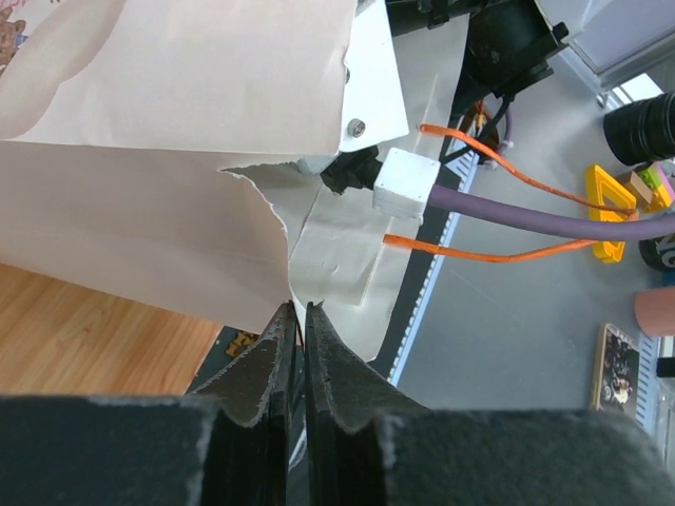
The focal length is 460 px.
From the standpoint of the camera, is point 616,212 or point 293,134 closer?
point 293,134

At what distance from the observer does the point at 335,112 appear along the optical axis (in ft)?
0.315

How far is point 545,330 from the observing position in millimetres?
540

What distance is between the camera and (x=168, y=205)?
0.399ft

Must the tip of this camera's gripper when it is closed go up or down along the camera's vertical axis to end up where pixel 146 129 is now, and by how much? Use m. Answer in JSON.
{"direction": "up", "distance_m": 0.048}

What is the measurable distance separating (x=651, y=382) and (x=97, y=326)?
26.42 inches

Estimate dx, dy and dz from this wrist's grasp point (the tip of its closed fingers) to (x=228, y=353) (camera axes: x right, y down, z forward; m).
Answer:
(-0.074, 0.061, 0.206)

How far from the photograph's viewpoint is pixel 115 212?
0.134 m

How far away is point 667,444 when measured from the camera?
1.998 feet

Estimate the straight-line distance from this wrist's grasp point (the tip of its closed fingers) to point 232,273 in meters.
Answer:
0.025

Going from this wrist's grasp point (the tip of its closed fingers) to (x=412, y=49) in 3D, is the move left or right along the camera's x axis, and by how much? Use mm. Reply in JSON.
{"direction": "right", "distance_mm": 49}

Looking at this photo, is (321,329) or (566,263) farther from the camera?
(566,263)

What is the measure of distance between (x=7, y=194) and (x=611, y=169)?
2.520ft

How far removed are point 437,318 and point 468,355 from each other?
5.3 centimetres

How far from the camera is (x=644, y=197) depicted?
26.92 inches

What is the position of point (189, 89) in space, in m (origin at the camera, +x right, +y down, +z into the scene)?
(-0.035, -0.039, 0.106)

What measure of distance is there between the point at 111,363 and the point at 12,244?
0.447 feet

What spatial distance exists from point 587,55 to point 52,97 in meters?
0.812

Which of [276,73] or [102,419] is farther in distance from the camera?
[276,73]

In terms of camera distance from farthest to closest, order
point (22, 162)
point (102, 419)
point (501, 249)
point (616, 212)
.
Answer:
point (616, 212) > point (501, 249) > point (22, 162) > point (102, 419)

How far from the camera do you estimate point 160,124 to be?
0.104 metres

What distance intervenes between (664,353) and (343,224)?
2.140 feet

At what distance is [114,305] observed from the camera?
0.305m

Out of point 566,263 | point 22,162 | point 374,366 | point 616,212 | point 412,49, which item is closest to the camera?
point 22,162

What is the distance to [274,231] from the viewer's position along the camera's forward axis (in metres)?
0.117

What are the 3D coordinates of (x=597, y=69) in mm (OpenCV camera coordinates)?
(406, -289, 742)

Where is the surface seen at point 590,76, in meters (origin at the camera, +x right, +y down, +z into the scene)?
(0.389, -0.273, 0.730)
